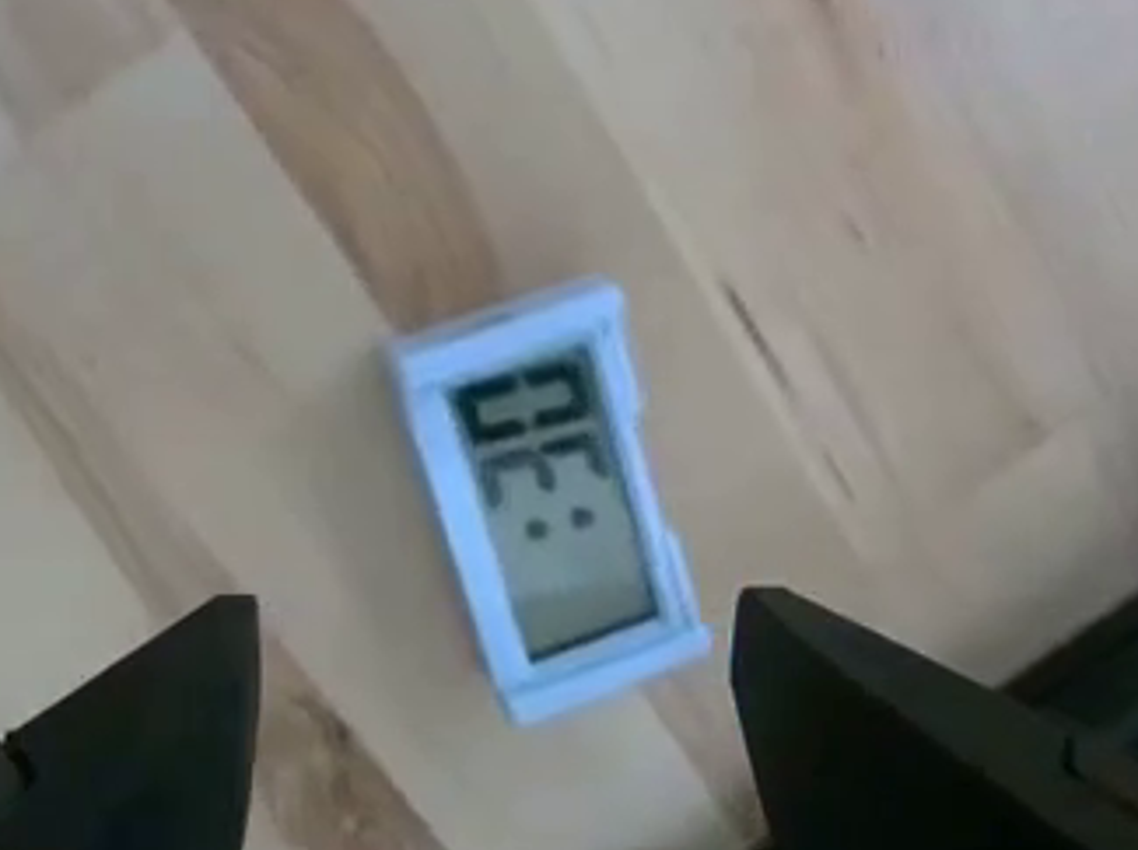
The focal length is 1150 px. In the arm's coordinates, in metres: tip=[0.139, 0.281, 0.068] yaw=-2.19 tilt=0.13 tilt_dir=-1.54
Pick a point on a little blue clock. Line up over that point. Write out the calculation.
Little blue clock: at (516, 379)
Going straight down, the gripper lands at: (443, 476)
Offset right in the image: about 0.011 m
Offset up in the image: about 0.014 m
Image right, in the arm's axes = (cos(yaw), sin(yaw)) = (cos(-2.19), sin(-2.19)) = (-0.580, -0.814)
Image up, in the arm's axes = (-sin(yaw), cos(yaw)) = (0.814, -0.580)
Move = offset right * image right + offset up * image up = 0.011 * (-0.580, -0.814) + 0.014 * (0.814, -0.580) = (0.005, -0.017) m
Target = tip + move = (0.139, 0.281) + (0.005, -0.017) = (0.144, 0.264) m
Length of the move = sqrt(0.005^2 + (-0.017)^2) = 0.018 m
Lined up before moving (within 0.02 m)? 0.018 < 0.02, so yes
